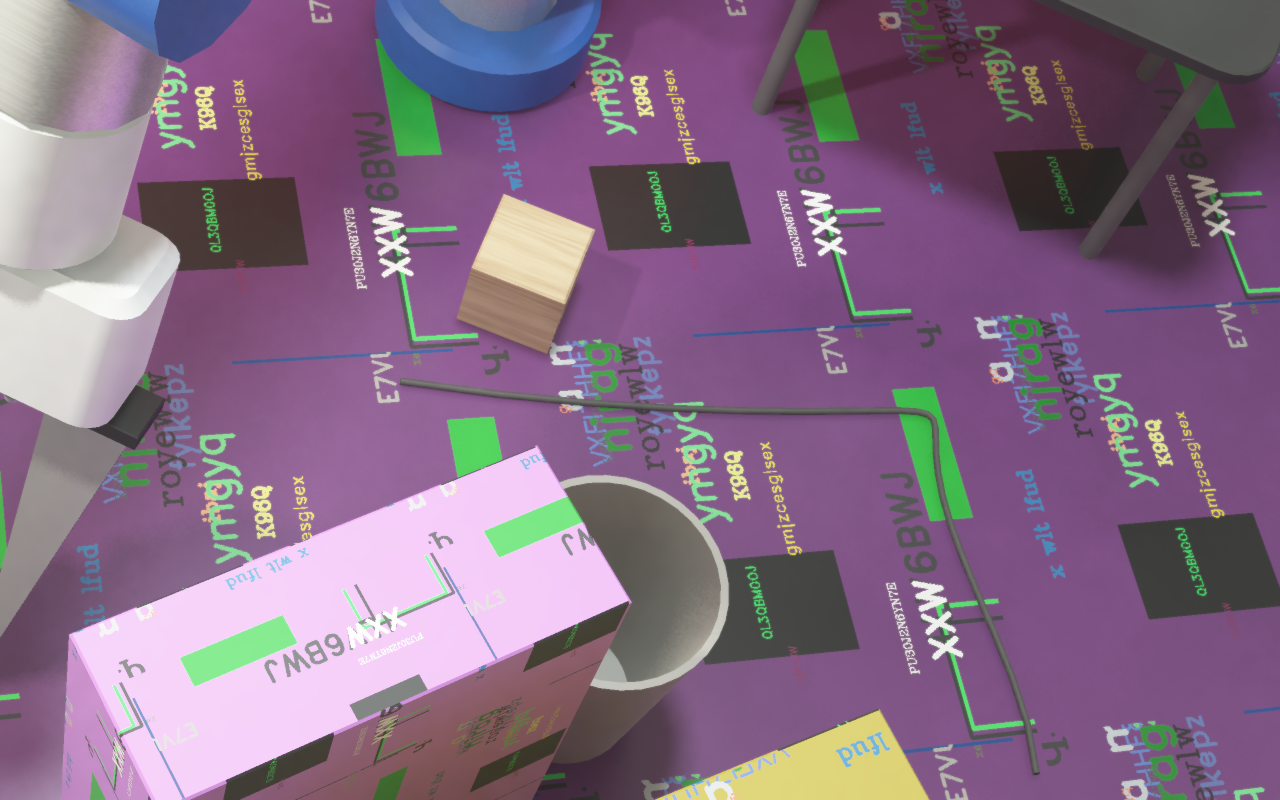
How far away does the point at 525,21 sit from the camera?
105.3cm

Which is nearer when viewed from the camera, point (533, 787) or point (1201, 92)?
point (533, 787)

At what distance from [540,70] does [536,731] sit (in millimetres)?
371

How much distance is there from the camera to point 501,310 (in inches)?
39.25

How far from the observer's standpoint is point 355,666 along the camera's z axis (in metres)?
0.688

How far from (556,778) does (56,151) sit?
36.5 centimetres

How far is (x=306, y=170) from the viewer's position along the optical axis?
103.5cm

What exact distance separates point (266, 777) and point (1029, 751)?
1.294ft

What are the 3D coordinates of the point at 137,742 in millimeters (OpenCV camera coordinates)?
(-141, 96, 662)

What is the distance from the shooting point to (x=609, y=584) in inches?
28.37

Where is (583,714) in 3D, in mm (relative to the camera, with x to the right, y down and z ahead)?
(-20, 114, 858)

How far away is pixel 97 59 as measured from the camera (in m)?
0.630

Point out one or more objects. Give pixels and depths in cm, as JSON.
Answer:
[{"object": "block", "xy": [525, 273], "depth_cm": 98.2}]

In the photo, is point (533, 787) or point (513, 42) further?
point (513, 42)

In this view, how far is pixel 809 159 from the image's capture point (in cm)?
110.1

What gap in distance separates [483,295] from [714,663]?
182 millimetres

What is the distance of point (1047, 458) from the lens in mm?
1045

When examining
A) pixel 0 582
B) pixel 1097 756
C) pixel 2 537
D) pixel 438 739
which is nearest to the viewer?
pixel 438 739
